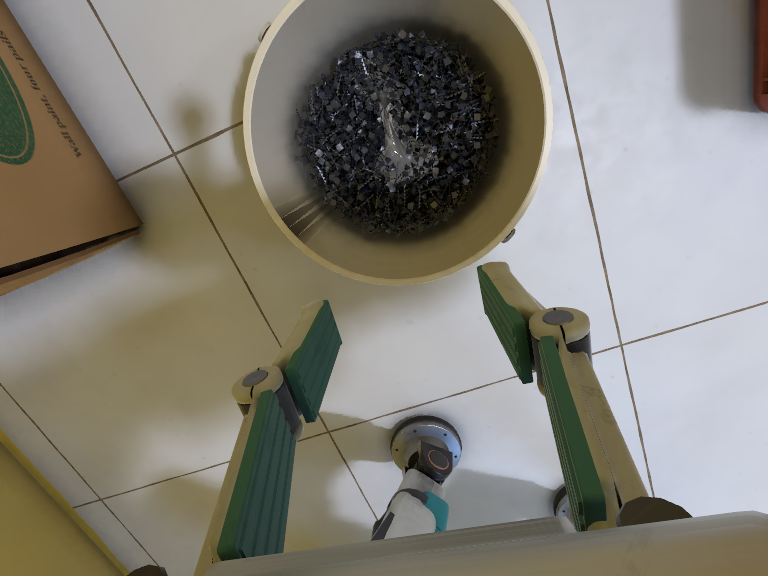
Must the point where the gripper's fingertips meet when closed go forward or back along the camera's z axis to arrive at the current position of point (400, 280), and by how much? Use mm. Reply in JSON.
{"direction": "forward", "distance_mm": 129}

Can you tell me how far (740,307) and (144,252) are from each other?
0.705 m

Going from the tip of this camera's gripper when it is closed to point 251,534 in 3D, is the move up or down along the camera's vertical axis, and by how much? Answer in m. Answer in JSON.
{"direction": "down", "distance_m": 0.037}

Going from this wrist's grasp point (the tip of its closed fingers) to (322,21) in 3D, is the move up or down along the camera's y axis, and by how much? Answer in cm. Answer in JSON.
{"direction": "up", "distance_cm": 20.1}

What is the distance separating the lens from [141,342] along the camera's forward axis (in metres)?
0.517

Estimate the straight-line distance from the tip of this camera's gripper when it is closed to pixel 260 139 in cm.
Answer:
19.1

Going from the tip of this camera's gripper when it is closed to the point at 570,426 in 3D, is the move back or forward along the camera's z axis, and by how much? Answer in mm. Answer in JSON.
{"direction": "back", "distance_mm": 90}

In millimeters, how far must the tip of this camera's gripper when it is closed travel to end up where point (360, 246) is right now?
189

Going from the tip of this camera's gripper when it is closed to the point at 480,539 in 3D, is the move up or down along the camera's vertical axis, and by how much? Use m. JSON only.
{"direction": "down", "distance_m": 0.019}

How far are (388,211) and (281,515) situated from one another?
0.307m

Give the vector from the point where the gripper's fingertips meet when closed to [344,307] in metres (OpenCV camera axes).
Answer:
(-0.058, 0.009, 0.314)

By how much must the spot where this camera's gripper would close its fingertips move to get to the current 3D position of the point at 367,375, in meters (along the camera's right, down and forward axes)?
(-0.032, 0.100, 0.349)

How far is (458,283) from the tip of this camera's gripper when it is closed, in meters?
0.307

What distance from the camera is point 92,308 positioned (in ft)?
1.646

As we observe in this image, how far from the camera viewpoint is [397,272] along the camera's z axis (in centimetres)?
31.2

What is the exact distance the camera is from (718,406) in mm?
515

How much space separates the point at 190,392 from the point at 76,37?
421 millimetres

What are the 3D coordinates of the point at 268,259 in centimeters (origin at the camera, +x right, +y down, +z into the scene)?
(-13.6, -3.4, 46.7)

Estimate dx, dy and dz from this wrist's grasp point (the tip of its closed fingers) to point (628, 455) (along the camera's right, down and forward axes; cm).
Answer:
(4.0, 1.9, -9.1)

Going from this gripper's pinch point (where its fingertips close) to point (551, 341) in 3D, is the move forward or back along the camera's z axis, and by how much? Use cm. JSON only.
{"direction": "back", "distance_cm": 6.0}
